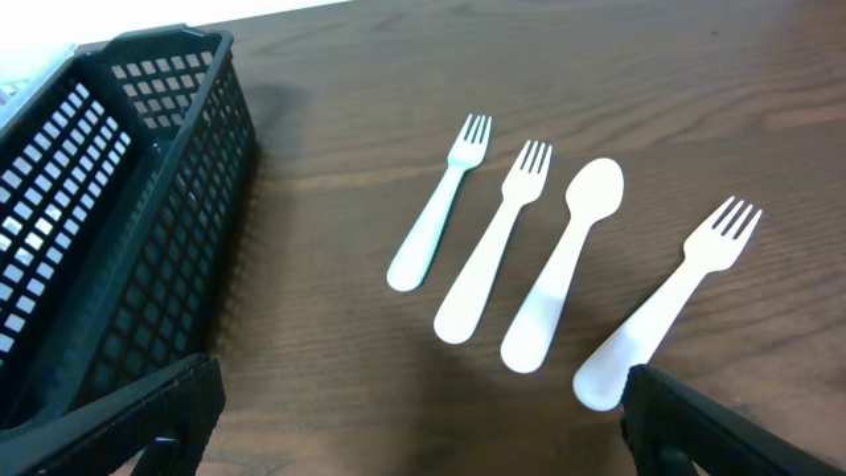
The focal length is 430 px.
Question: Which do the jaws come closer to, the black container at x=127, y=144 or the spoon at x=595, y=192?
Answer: The spoon

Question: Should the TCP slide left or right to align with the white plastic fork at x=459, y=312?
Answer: Right

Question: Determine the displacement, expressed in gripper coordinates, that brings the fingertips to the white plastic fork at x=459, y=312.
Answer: 22 mm right, 68 mm down, 130 mm forward

